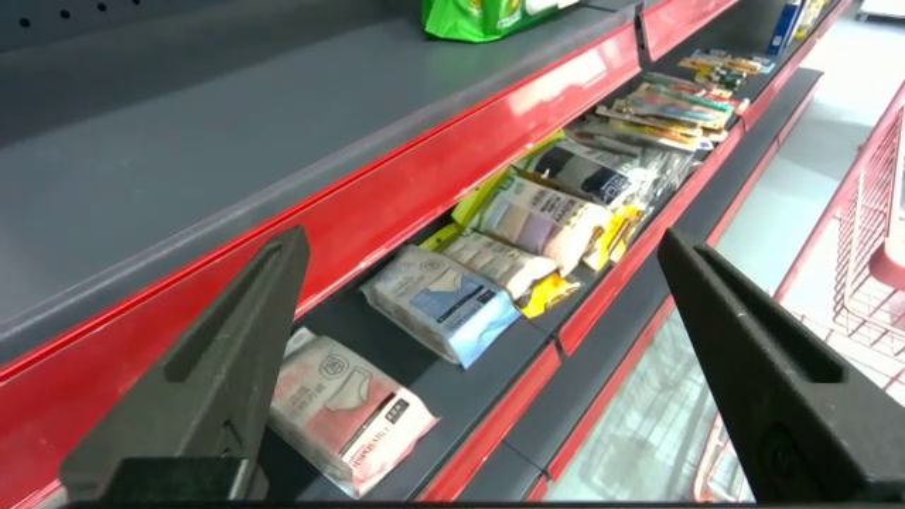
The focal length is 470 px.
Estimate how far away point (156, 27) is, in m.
0.367
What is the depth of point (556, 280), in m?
0.718
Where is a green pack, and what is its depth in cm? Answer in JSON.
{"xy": [473, 21], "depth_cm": 31.9}
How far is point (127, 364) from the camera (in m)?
0.157
